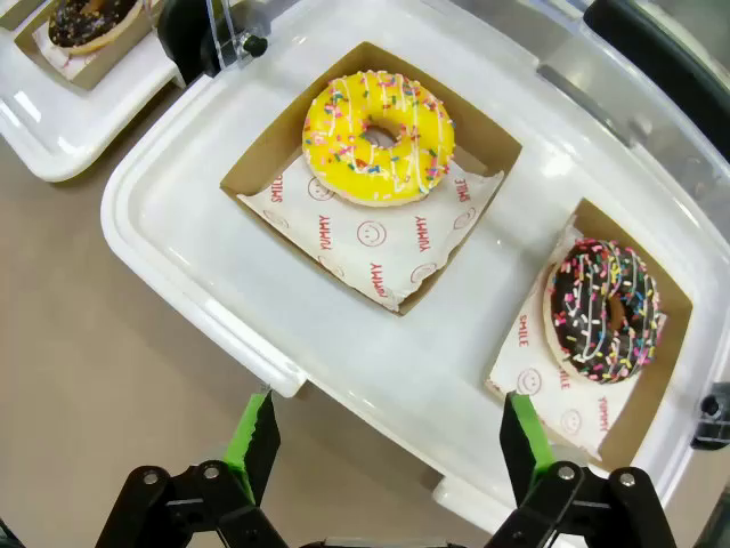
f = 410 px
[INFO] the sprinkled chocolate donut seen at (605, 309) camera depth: 8.8 inches
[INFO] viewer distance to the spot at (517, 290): 10.0 inches
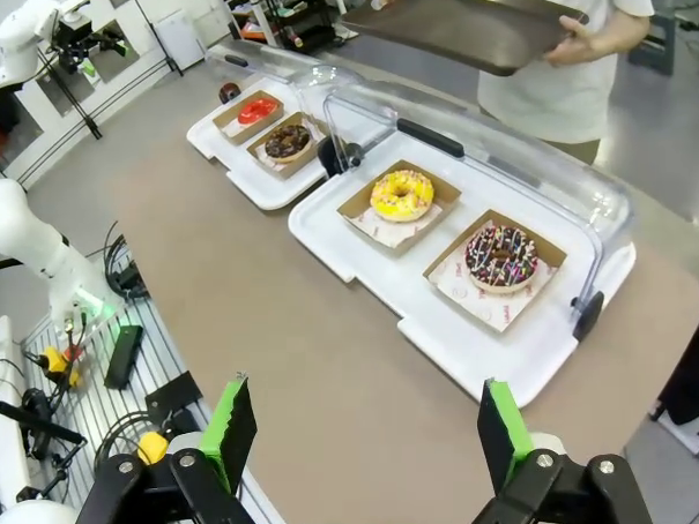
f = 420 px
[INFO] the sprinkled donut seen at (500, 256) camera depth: 19.8 inches
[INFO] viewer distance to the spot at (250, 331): 23.0 inches
